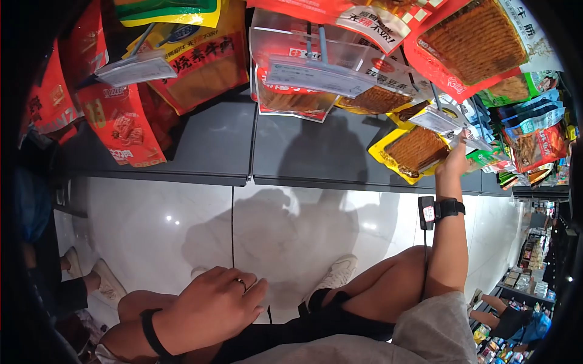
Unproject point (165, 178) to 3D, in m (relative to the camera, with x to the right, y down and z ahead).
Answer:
(-0.360, -0.016, 0.403)

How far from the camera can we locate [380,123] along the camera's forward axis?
517 mm

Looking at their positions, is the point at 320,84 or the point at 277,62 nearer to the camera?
the point at 277,62

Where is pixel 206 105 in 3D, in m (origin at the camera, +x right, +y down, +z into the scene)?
(-0.238, -0.203, 0.402)

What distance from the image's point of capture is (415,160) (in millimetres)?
421

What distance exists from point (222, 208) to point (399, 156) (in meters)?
0.555

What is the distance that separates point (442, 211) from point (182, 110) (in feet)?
1.940

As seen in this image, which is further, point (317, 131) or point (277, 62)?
point (317, 131)

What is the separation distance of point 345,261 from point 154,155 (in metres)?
0.692

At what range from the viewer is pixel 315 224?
0.653 metres

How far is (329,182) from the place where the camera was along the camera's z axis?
49.0 cm

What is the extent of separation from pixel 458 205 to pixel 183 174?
0.625 metres

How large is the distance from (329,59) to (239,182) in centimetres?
34.0

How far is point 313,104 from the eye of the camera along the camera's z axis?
36.7 cm

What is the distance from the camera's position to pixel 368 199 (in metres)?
0.696

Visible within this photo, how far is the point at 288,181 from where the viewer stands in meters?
0.465

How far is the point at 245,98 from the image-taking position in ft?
1.413

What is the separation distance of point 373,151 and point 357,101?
142 millimetres

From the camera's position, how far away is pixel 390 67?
9.28 inches

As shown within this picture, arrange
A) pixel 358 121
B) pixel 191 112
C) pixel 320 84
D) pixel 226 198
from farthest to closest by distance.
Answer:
pixel 226 198 → pixel 358 121 → pixel 191 112 → pixel 320 84

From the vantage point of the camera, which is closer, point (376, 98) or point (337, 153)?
point (376, 98)

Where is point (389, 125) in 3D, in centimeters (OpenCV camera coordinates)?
(28.5, -19.1, 52.7)

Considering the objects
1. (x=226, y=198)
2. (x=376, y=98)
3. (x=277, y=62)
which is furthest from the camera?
(x=226, y=198)
